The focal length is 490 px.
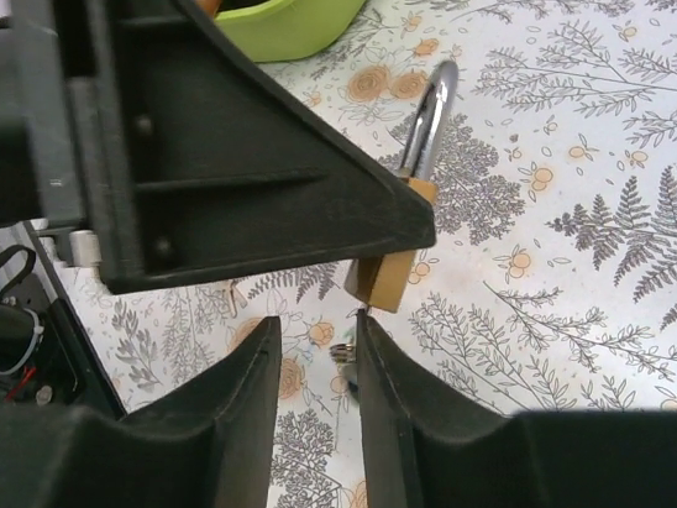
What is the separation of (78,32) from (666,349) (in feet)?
0.91

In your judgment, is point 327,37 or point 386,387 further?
point 327,37

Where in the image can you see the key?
(341, 356)

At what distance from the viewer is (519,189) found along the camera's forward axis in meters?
0.31

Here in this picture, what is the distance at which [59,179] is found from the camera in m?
0.12

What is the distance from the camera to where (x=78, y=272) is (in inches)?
19.30

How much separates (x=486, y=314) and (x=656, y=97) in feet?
0.55

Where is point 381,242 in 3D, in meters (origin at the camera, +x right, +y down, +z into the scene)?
(0.011, -0.003, 0.133)

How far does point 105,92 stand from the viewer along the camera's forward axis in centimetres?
10.6

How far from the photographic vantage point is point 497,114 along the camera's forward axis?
34.6 cm

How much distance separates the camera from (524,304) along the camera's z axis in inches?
11.04

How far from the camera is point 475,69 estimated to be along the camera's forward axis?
0.37m

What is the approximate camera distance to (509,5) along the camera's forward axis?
15.16 inches

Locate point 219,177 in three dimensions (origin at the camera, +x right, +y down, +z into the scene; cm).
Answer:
(-3.0, -1.9, 12.0)

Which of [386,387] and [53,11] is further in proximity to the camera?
[53,11]

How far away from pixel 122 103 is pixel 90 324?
397 millimetres

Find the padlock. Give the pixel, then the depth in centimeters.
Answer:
(391, 278), 14.2 centimeters

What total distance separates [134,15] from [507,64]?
31.1cm
